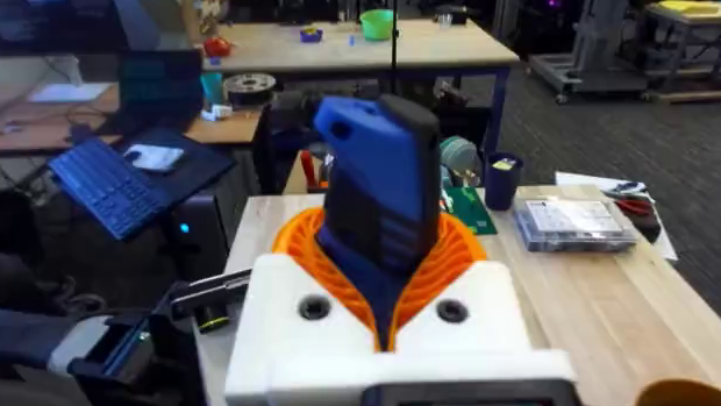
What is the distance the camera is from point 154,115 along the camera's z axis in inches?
59.14

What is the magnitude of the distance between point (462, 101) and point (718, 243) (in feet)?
4.859

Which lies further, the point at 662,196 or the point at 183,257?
the point at 662,196

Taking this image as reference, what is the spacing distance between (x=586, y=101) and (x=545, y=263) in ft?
11.109

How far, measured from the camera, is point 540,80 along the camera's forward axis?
4.028 metres

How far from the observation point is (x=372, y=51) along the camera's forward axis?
222.0cm

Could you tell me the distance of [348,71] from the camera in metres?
2.080

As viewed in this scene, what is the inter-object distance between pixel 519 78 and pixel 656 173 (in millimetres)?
1844

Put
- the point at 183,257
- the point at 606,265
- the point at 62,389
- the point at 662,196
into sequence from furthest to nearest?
the point at 662,196 > the point at 183,257 > the point at 606,265 > the point at 62,389

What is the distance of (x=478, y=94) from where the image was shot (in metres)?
3.520

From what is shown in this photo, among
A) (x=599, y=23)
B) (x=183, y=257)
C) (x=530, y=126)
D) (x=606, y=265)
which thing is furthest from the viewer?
(x=599, y=23)

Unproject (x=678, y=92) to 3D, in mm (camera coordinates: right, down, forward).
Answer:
(2715, -945, 3541)

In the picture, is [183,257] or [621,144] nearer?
[183,257]

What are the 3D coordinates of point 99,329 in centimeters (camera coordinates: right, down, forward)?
(-23.6, 11.5, 39.2)

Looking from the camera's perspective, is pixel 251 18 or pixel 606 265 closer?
pixel 606 265

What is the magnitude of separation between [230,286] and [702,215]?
271.7cm

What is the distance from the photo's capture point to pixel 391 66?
207.8 cm

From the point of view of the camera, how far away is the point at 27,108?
1.562 metres

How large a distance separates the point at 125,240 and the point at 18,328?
1.464 feet

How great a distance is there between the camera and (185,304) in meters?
0.272

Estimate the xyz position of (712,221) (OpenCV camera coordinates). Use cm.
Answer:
(183.9, 9.7, 217.9)

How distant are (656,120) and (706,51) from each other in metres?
1.608

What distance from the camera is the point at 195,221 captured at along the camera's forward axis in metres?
1.449
